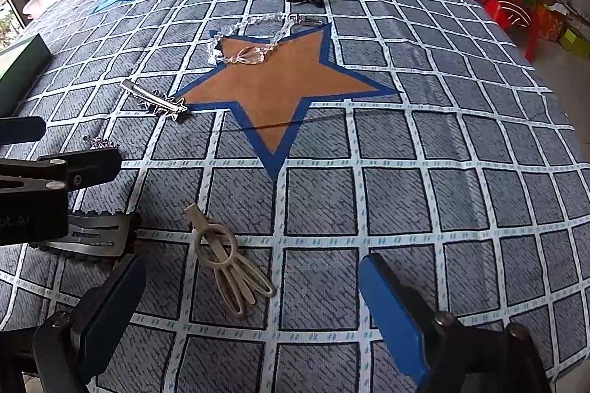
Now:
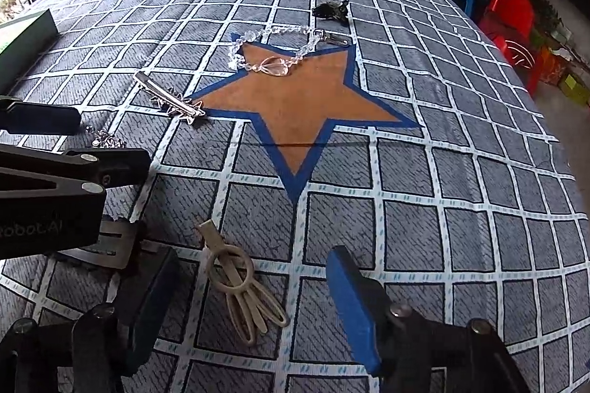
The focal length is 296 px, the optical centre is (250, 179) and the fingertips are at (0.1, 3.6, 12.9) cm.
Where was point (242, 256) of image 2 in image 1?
[226, 234]
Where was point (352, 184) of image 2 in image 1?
[330, 155]
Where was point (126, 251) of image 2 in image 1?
[122, 241]
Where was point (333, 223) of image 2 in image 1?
[312, 195]
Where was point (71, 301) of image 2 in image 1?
[80, 293]
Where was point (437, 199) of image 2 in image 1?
[420, 161]
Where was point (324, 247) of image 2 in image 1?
[304, 218]
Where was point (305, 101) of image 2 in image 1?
[281, 84]
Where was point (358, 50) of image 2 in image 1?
[333, 27]
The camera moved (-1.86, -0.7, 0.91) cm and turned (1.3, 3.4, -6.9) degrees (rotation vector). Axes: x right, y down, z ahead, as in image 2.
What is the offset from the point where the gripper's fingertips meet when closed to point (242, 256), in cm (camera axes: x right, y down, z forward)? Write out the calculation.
In image 1: (226, 234)
Lens distortion: small
With the camera's turn undone = (226, 234) rotated by (-1.3, -3.4, 6.9) degrees = (201, 237)
Shift in x = 201 - 242 = -41 px
Pixels from centre = 201 - 250 = -49 px
Depth = (focal length · move right - pixels from centre · move ahead) / shift = (296 · (-1.86) - (-49) · 0.91) / (-41) = (-550.56 - (-44.59)) / (-41) = -505.97 / (-41) = 12.3 cm
Right of the camera = (x - centre x) · depth / focal length = (242 - 250) · 12.3 / 296 = -0.3 cm
Down from the camera = (y - centre y) · depth / focal length = (256 - 179) · 12.3 / 296 = 3.2 cm
From the fingertips = (right, down, depth) - fingertips = (-0.3, 3.2, 12.3) - (0.1, 3.6, 12.9) = (-0.4, -0.4, -0.6) cm
Between the fingers? yes
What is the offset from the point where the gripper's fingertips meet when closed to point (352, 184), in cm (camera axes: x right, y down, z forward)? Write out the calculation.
In image 1: (330, 155)
Lens distortion: small
With the camera's turn undone = (330, 155) rotated by (-1.3, -3.4, 6.9) degrees = (313, 171)
Shift in x = 313 - 352 = -39 px
Pixels from centre = 313 - 250 = 63 px
Depth = (focal length · move right - pixels from centre · move ahead) / shift = (296 · (-1.86) - 63 · 0.91) / (-39) = (-550.56 - 57.33) / (-39) = -607.89 / (-39) = 15.6 cm
Right of the camera ≈ 5.6 cm
Down from the camera ≈ 0.3 cm
From the fingertips = (right, down, depth) - fingertips = (5.6, 0.3, 15.6) - (0.1, 3.6, 12.9) = (5.5, -3.3, 2.7) cm
Between the fingers? no
